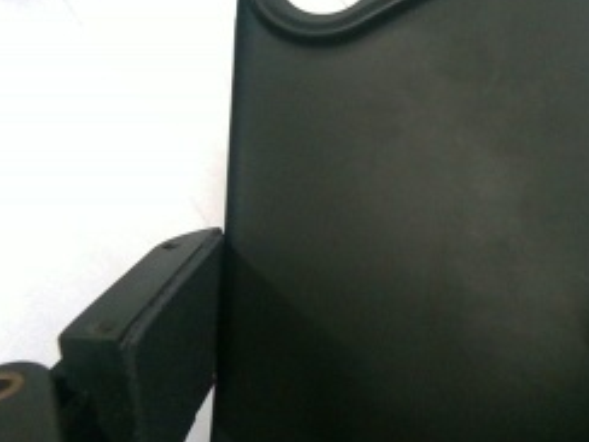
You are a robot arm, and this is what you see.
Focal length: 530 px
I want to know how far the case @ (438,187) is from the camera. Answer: Approximately 0.080 meters
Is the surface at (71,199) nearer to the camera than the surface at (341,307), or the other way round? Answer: The surface at (341,307)
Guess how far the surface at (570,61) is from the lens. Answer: Approximately 0.080 meters
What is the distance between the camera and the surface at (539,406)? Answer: Approximately 0.074 meters
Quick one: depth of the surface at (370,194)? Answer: Approximately 0.082 meters
